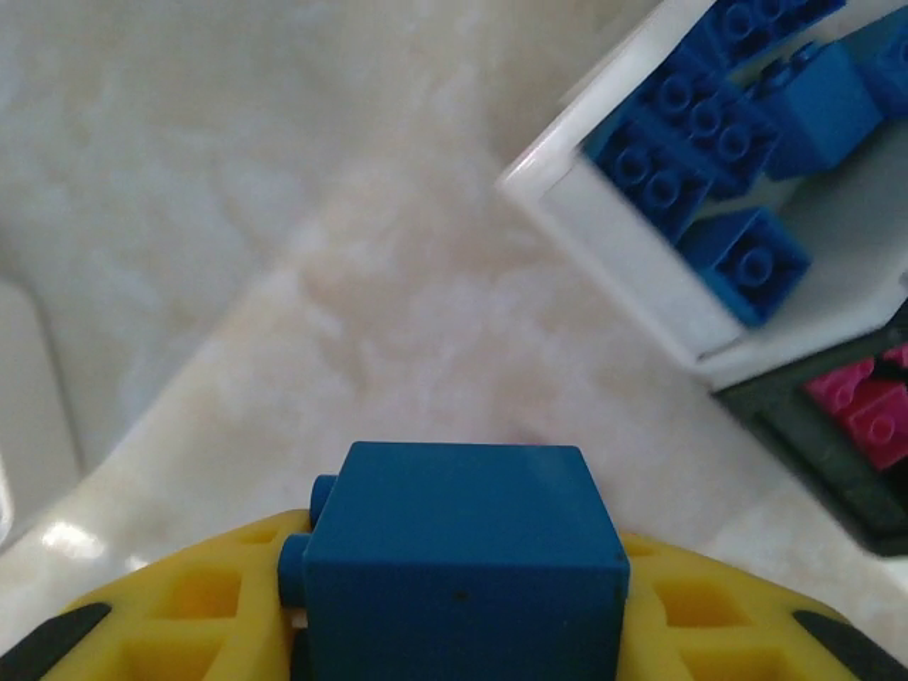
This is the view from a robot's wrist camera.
(1) Shove the blue brick at pixel (742, 251) toward the blue lego at pixel (461, 561): does it go right or left in this picture?
Solution: left
(2) Would pushing the blue lego at pixel (461, 561) to the left, as seen from the camera, move it toward the blue brick at pixel (742, 251)?
Solution: no
